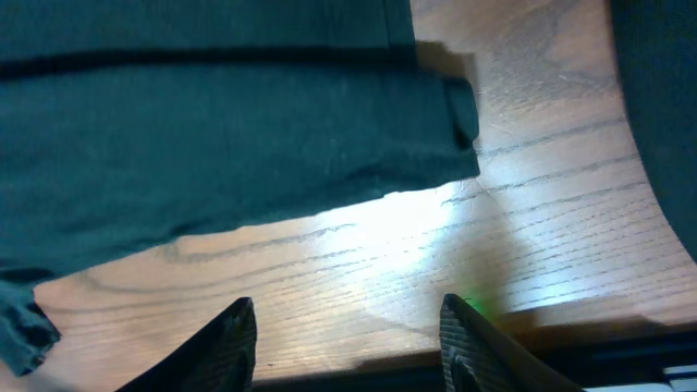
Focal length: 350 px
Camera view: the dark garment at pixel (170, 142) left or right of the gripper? left
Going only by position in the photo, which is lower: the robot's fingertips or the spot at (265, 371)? the spot at (265, 371)
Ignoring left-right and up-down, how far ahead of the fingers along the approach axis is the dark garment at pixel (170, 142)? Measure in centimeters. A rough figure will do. 10 cm
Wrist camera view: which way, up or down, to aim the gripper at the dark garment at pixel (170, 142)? up
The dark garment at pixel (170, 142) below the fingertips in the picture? no
